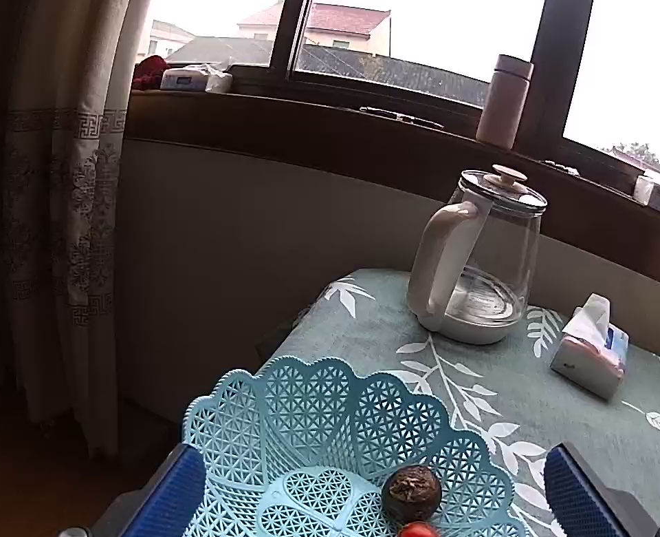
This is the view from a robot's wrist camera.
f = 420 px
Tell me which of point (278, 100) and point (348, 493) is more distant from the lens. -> point (278, 100)
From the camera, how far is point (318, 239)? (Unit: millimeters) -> 764 mm
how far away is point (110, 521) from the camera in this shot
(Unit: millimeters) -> 70 mm
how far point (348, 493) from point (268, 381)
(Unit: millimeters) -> 94 mm
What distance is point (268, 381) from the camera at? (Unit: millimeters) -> 273 mm
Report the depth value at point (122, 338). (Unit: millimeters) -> 1022 mm
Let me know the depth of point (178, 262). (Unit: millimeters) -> 884 mm
